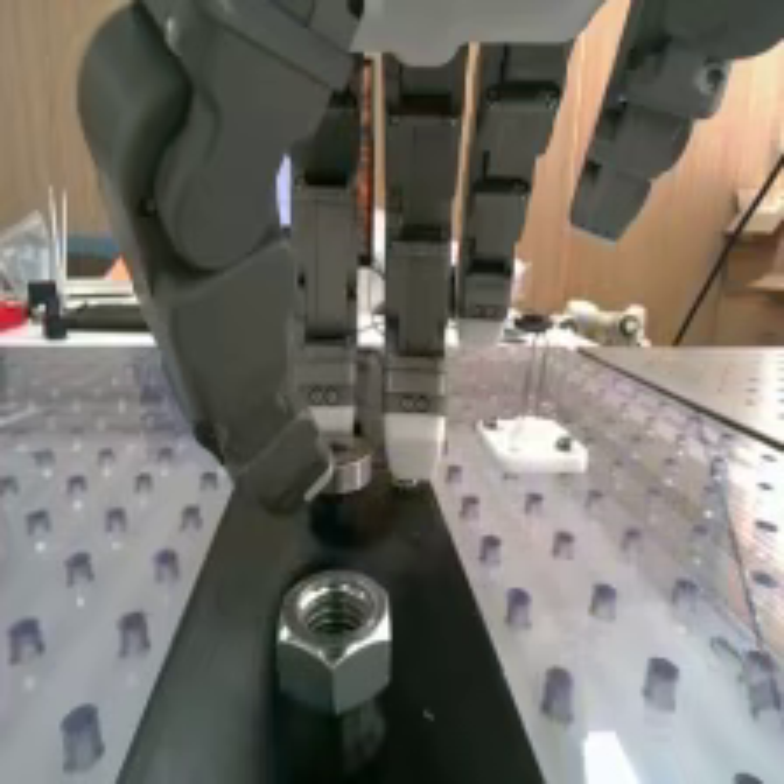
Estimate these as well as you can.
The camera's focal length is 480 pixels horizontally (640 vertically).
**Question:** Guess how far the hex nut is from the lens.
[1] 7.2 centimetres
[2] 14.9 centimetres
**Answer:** [1] 7.2 centimetres

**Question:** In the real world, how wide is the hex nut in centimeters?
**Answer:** 1.8 centimetres

